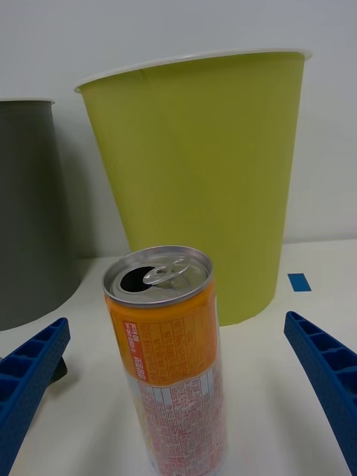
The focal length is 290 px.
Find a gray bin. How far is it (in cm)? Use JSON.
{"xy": [37, 265], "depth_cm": 32.7}
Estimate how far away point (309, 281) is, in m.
0.34
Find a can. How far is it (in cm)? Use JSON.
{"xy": [163, 316], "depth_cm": 11.5}
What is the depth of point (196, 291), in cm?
11.8
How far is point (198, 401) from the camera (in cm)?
14.0
